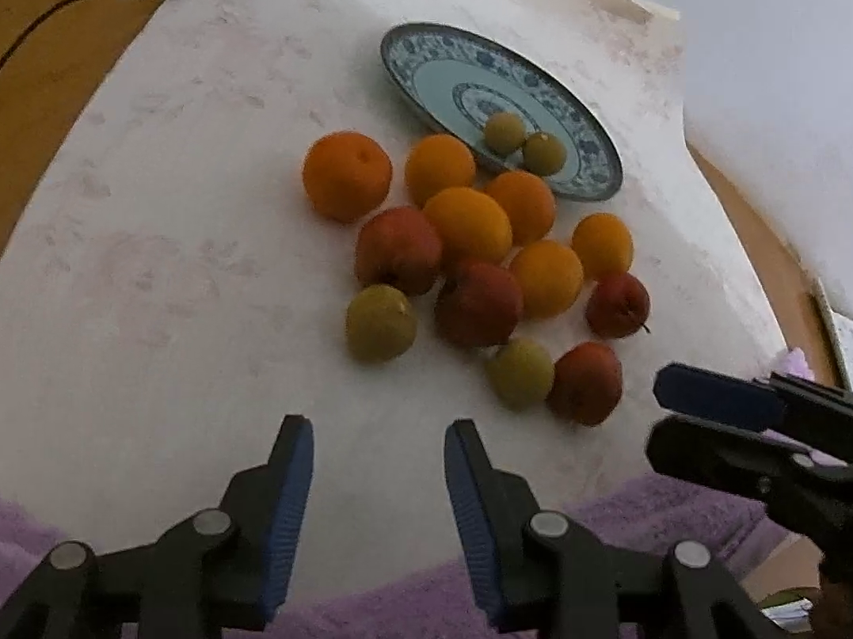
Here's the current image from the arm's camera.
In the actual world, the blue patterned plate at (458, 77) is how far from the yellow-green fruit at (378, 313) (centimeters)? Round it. Close to 22 cm.
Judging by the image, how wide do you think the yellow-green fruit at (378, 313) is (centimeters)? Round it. Best guess: 2 cm.
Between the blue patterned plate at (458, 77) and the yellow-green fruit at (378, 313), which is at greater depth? The blue patterned plate is farther.
